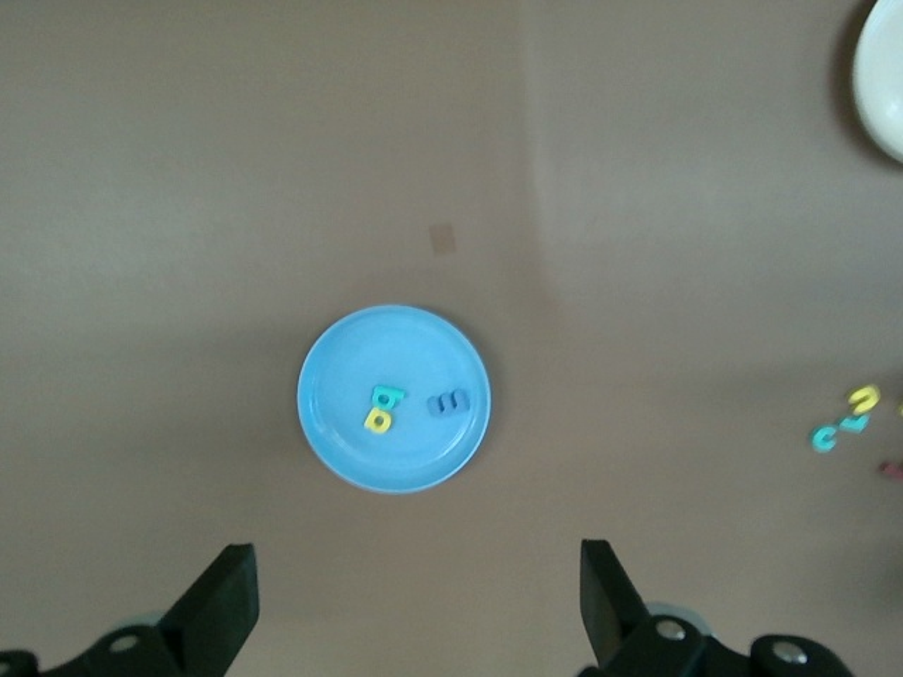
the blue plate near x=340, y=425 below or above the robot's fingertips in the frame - above
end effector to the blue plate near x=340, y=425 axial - 41 cm
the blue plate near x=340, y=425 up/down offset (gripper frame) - 6 cm down
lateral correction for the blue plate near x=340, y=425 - left
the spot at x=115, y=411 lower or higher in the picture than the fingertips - higher
